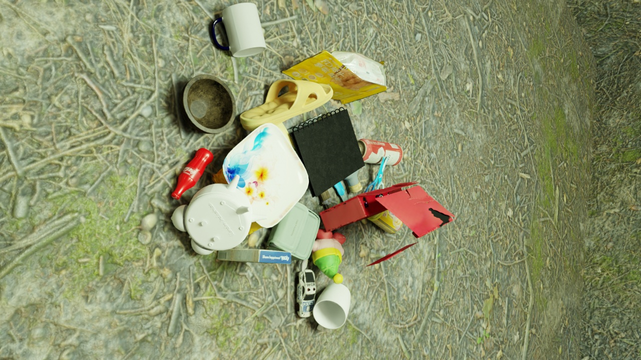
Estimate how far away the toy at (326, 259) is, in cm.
111.9
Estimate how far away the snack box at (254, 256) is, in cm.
94.1
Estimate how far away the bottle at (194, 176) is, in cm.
92.5
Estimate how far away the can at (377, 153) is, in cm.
132.0
